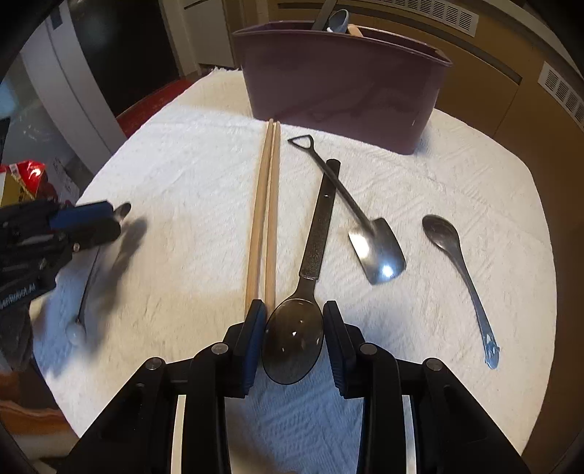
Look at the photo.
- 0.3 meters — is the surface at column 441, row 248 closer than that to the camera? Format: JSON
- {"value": true}
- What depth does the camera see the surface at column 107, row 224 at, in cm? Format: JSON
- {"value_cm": 11.8}
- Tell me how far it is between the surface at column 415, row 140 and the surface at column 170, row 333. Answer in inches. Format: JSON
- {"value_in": 9.9}
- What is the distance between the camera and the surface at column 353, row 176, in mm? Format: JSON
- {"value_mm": 172}
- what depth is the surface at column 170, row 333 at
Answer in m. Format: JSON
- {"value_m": 0.125}
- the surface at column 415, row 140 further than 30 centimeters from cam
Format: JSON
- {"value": false}
